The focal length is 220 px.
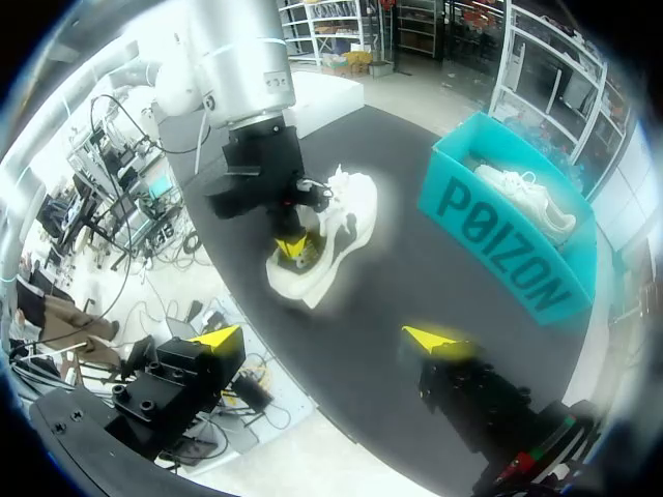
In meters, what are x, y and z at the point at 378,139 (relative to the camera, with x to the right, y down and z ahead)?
(0.153, -0.319, 0.553)

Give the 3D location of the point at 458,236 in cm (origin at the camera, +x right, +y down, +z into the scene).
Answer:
(26.4, -2.9, 37.5)

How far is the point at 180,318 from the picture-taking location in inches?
46.30

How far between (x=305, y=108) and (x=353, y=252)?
0.44m

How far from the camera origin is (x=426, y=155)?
50.4 centimetres

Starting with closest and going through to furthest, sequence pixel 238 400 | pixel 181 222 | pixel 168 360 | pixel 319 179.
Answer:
pixel 168 360 → pixel 319 179 → pixel 238 400 → pixel 181 222

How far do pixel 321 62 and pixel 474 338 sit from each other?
3.71 metres

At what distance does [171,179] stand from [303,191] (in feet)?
7.48

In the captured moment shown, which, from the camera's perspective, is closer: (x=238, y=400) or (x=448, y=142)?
(x=448, y=142)

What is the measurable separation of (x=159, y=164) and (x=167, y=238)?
164.5 cm

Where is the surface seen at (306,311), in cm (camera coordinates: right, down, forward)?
(-3.3, 10.4, 37.0)

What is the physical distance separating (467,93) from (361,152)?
3.53 meters

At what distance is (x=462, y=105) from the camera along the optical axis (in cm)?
201.8

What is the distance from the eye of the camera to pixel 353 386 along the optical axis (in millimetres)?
301

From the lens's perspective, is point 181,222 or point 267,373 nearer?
point 267,373

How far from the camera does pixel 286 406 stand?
813 mm

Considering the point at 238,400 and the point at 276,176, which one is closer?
the point at 276,176

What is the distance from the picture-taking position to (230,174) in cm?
21.5

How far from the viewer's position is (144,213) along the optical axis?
141.7 cm

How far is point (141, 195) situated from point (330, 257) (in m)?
2.35

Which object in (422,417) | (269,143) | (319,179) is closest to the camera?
(269,143)

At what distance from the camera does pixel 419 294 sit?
353 millimetres

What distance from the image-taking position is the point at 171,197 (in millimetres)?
1637
